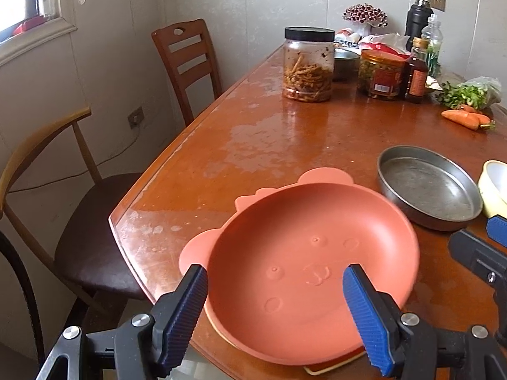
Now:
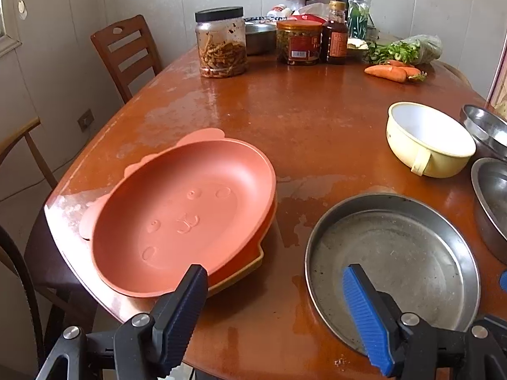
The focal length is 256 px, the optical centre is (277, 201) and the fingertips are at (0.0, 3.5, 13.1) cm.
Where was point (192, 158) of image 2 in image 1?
[316, 200]
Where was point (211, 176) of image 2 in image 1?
[338, 223]
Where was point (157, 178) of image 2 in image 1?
[276, 216]
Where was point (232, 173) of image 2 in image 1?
[363, 224]
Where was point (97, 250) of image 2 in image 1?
[211, 293]
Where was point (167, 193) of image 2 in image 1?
[288, 235]
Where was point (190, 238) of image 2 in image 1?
[321, 294]
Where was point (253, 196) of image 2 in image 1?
[392, 256]
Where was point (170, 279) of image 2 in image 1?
[302, 344]
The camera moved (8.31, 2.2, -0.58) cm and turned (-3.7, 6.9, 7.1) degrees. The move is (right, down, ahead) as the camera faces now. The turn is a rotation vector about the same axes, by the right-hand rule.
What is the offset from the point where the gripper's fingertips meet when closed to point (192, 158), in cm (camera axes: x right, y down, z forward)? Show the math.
In image 1: (316, 200)
Lens distortion: small
Corrected for the turn = (316, 200) rotated by (3.7, -6.9, -7.1) degrees = (284, 181)
Parallax in x = 284 - 192 = 92 px
Pixels from centre = 284 - 277 = 7 px
Depth = (focal length * move right - pixels from centre * move ahead) / parallax = (256 * 8.31 - 7 * (-0.58)) / 92 = (2127.36 - (-4.06)) / 92 = 2131.42 / 92 = 23.2 cm
Right of the camera: about -8.0 cm
Down from the camera: about -4.1 cm
Offset = (right, down, depth) - fingertips = (-8.0, -4.1, 23.2) - (0.0, 3.5, 13.1) = (-8.0, -7.6, 10.1) cm
Between the fingers? no
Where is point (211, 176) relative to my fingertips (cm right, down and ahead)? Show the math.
In image 1: (338, 223)
Lens distortion: small
Corrected for the turn = (338, 223) rotated by (3.7, -6.9, -7.1) degrees = (307, 201)
Parallax in x = 307 - 211 = 96 px
Pixels from centre = 307 - 277 = 30 px
Depth = (focal length * move right - pixels from centre * move ahead) / parallax = (256 * 8.31 - 30 * (-0.58)) / 96 = (2127.36 - (-17.4)) / 96 = 2144.76 / 96 = 22.3 cm
Right of the camera: about -5.9 cm
Down from the camera: about -2.3 cm
Offset = (right, down, depth) - fingertips = (-5.9, -2.3, 22.3) - (0.0, 3.5, 13.1) = (-5.9, -5.8, 9.2) cm
Between the fingers? no
